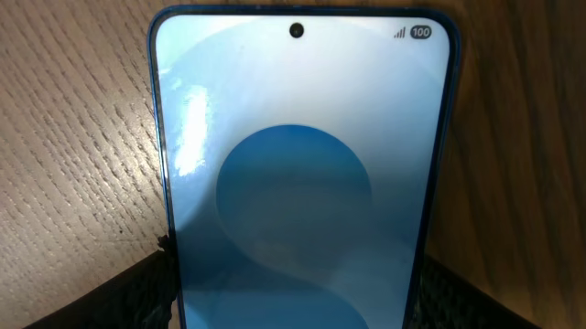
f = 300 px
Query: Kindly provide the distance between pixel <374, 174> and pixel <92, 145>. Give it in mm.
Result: 85 millimeters
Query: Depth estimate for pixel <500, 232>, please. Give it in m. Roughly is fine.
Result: 0.09 meters
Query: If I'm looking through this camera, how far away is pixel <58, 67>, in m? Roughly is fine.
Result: 0.08 meters
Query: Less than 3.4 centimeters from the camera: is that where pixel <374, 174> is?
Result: No
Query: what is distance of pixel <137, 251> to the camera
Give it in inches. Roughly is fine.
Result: 4 inches
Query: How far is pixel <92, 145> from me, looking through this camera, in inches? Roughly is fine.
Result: 4 inches
